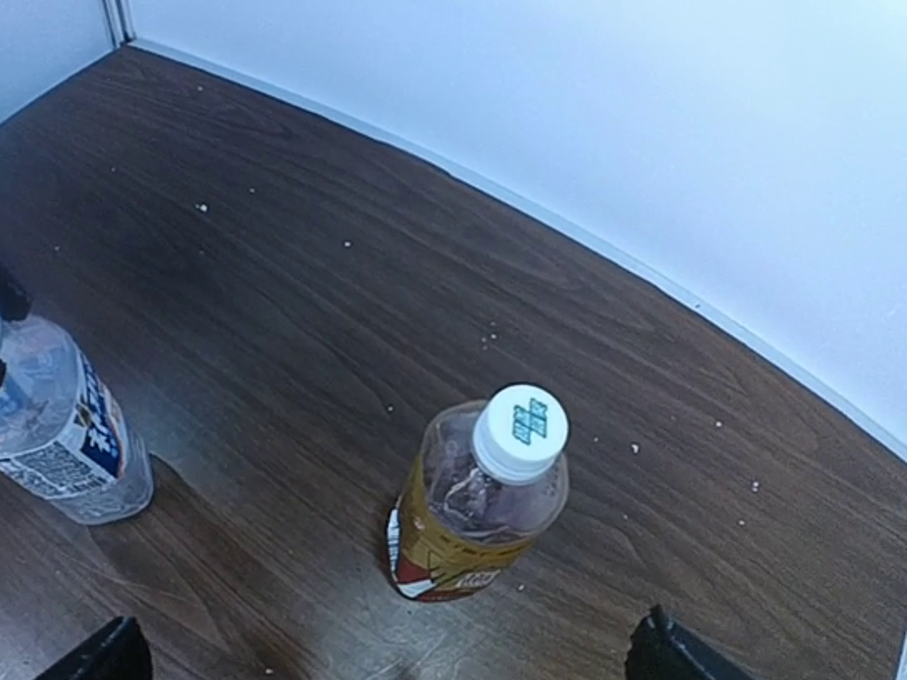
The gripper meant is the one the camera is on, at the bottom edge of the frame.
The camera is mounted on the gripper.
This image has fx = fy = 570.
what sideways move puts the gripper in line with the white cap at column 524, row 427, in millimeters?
45mm right.

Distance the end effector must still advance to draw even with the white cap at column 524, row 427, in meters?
About 0.10m.

